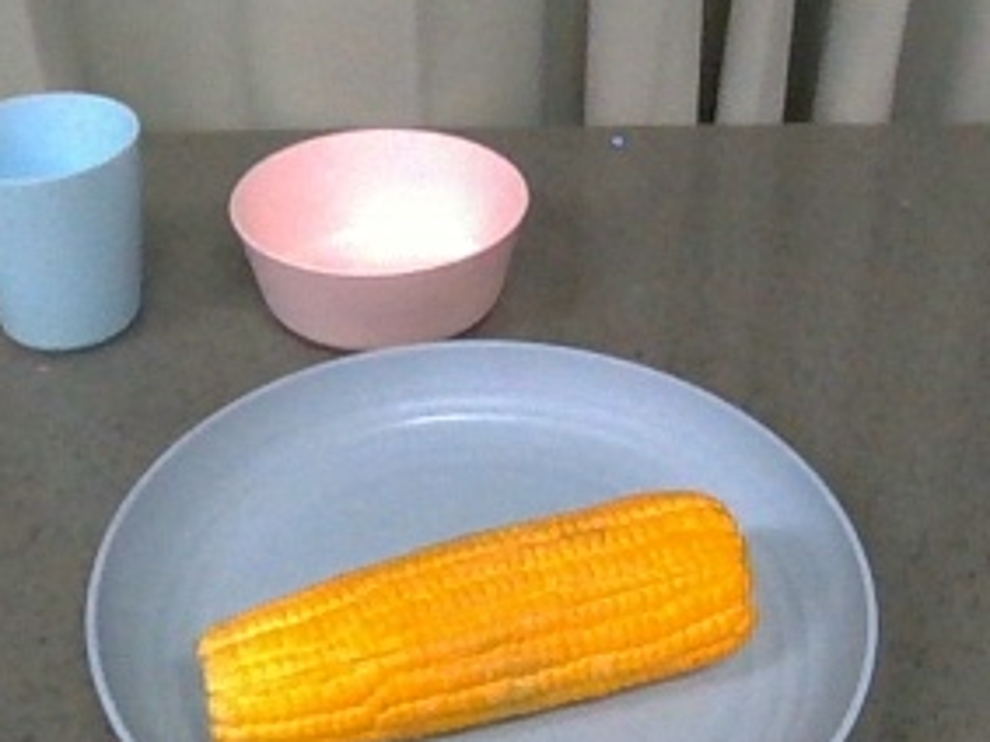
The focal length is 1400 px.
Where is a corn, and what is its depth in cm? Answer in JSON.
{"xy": [589, 603], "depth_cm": 37.1}
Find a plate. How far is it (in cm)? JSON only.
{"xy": [362, 456], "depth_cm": 47.8}
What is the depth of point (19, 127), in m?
0.550
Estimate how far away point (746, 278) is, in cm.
59.5
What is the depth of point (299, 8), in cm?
68.9
